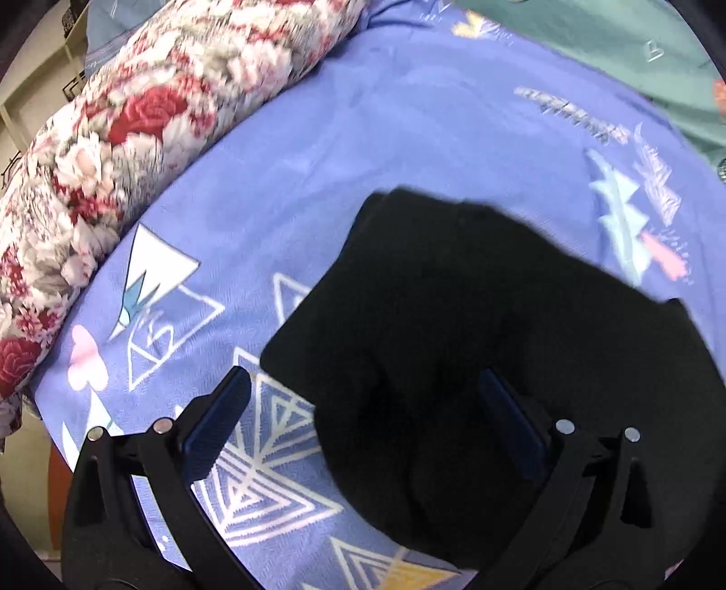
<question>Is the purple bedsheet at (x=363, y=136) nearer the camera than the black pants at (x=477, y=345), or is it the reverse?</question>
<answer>black pants</answer>
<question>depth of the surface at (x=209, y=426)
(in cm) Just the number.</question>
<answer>7.4</answer>
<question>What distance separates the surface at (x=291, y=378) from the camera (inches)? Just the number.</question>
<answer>4.9</answer>
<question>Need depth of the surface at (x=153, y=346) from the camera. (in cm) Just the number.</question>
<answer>14.5</answer>
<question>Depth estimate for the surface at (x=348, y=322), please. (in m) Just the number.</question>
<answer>0.133</answer>
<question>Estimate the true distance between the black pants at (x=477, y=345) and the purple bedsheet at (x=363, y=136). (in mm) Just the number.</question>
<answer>197</answer>
